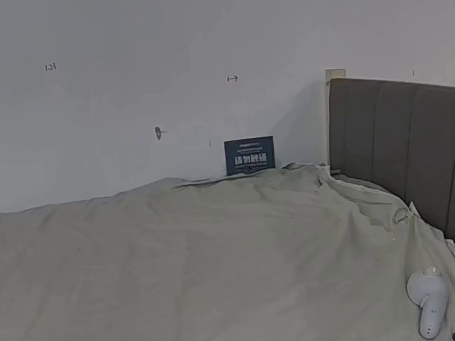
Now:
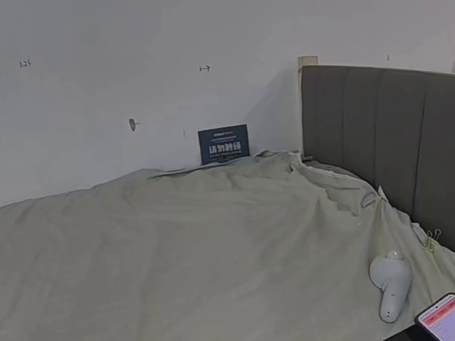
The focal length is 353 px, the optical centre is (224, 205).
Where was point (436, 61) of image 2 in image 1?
out of view
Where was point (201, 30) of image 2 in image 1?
[229, 40]
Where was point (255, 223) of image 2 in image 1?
[288, 236]
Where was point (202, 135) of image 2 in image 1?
[228, 145]
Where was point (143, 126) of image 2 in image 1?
[169, 134]
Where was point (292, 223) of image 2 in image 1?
[325, 237]
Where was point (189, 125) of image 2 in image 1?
[214, 136]
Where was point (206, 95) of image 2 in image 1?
[233, 106]
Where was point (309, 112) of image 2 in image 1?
[337, 126]
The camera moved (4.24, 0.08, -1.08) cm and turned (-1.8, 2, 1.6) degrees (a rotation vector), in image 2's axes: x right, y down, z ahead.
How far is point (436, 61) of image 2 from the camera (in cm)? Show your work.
In image 1: out of view, so can't triangulate
Depth ≈ 130.0 cm
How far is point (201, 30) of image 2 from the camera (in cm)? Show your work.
In image 1: (229, 40)
Lens distortion: too large to triangulate
Depth ≈ 111.1 cm
